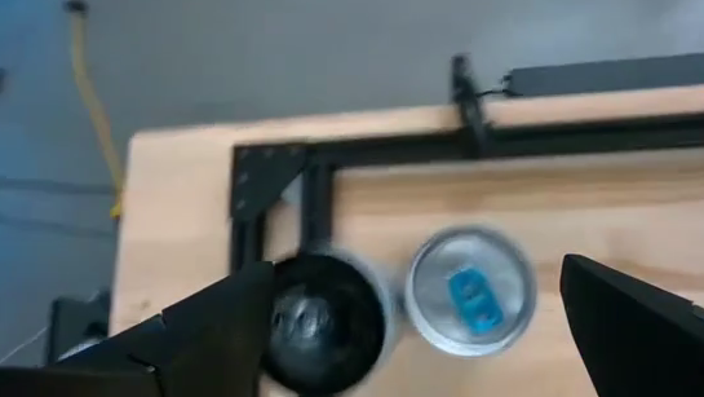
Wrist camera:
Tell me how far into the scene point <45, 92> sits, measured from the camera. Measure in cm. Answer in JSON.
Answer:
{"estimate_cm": 160}
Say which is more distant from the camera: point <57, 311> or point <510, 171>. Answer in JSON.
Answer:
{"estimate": "point <57, 311>"}
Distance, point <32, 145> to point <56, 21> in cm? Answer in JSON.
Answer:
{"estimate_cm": 50}
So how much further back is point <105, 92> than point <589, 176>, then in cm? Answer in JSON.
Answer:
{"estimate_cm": 125}
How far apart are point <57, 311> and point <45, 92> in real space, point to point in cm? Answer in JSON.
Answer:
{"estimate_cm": 83}
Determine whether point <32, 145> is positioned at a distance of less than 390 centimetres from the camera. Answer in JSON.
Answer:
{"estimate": true}
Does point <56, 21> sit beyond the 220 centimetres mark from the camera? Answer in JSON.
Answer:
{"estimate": false}
